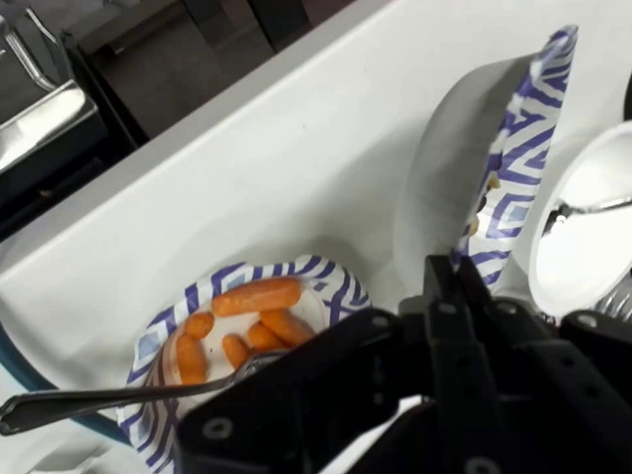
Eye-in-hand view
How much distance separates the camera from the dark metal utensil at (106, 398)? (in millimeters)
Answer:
about 232 mm
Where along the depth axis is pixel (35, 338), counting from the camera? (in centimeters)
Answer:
about 25.2 cm
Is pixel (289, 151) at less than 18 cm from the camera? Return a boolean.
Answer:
false
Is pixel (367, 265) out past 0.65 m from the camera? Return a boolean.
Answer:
false
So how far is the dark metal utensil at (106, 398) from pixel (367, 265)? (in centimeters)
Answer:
about 17.3 cm
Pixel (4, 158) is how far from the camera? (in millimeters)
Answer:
about 264 mm
